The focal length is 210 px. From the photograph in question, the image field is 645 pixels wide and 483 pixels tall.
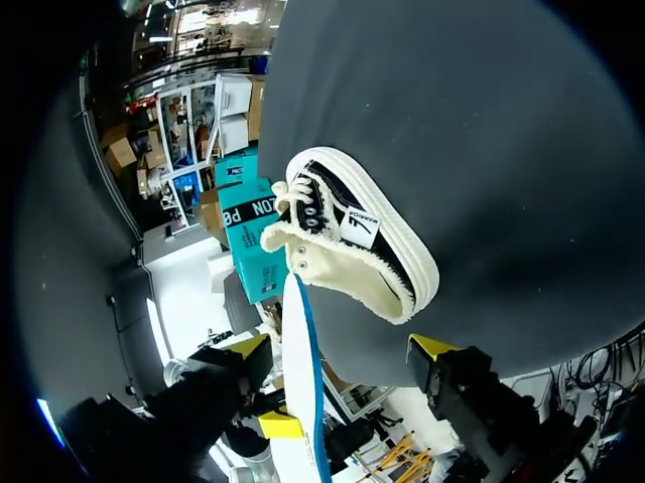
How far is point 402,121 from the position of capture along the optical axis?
16.4 cm

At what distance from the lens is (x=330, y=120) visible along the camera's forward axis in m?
0.248

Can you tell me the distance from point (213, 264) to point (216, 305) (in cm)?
66.4

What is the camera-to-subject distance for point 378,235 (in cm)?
19.2

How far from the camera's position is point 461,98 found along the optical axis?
0.354 ft

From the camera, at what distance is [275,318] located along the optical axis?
1.342 meters

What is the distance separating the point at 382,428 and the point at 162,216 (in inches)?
202.77

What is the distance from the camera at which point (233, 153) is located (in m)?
1.432

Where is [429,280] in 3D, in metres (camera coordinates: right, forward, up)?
(0.088, 0.186, -0.022)

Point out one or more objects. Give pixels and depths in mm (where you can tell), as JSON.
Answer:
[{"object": "insole", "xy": [298, 382]}, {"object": "shoe", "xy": [356, 236], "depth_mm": 192}, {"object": "teal box", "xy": [246, 234], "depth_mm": 439}]

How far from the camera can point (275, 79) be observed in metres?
0.332

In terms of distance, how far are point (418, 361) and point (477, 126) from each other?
164 mm

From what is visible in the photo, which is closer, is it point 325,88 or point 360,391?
point 325,88

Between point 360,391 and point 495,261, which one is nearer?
point 495,261

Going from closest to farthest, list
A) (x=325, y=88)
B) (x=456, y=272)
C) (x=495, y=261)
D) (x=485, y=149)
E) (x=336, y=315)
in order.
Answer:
(x=485, y=149) → (x=495, y=261) → (x=456, y=272) → (x=325, y=88) → (x=336, y=315)

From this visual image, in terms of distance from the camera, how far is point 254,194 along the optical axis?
498mm

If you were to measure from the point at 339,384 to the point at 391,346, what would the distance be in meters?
1.296

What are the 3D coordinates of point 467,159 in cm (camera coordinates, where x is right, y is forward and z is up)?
(10.2, 13.0, 7.6)
